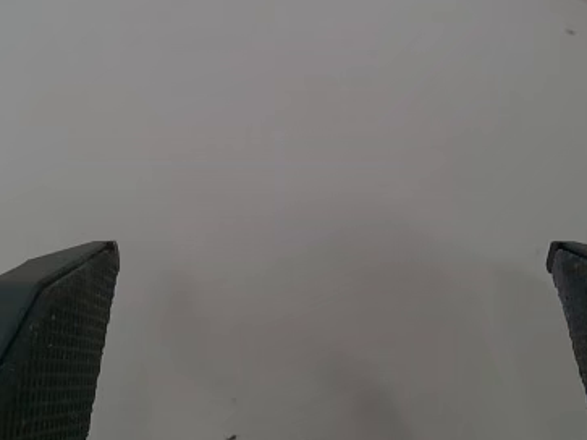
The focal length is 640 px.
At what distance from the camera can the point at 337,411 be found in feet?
0.39

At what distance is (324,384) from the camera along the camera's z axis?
123 mm

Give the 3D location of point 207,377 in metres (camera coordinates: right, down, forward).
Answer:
(-0.017, 0.030, 0.124)

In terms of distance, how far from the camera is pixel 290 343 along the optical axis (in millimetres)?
128

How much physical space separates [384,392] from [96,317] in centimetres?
5.6

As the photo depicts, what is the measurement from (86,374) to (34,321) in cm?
2.0

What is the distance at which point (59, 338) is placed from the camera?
0.08m

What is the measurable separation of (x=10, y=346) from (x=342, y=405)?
0.232ft

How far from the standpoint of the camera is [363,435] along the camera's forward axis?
11.6 centimetres

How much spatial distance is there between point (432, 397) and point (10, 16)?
19.2cm

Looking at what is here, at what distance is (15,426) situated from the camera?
0.06 metres

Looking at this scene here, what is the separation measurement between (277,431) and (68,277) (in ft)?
0.18

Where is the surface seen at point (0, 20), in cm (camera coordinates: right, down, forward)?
(-10.3, -7.0, 22.0)

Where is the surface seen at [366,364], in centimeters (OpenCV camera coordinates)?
(1.4, 2.8, 12.3)

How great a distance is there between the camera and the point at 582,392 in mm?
103

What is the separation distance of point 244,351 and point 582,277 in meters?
0.06

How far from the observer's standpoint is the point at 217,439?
11.8cm

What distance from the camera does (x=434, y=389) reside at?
11.7cm
